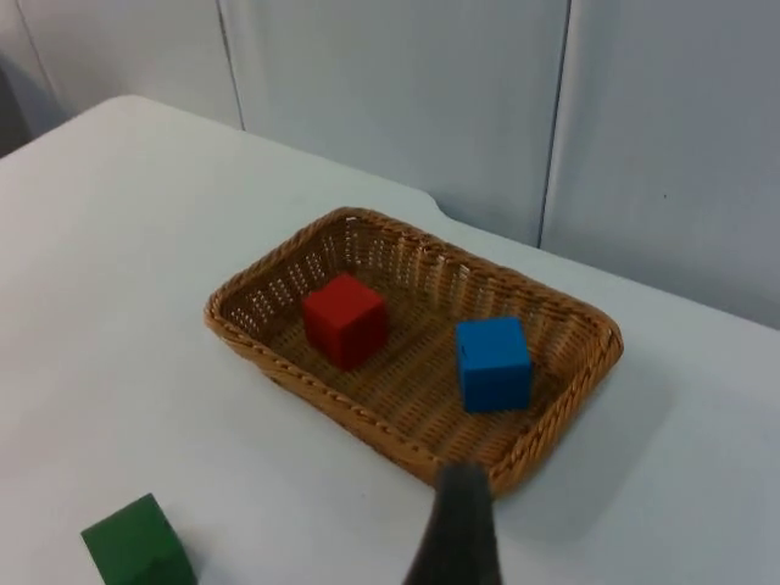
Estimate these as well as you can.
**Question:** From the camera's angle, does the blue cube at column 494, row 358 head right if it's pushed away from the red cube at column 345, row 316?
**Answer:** yes

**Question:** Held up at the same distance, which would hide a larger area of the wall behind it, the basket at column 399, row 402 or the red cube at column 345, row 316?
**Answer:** the basket

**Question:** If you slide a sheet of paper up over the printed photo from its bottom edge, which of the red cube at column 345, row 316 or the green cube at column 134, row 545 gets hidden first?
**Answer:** the green cube

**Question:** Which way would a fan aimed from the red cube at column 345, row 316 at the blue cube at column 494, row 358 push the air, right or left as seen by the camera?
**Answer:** right

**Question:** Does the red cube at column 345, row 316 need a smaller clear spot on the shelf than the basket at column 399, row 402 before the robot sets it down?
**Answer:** yes

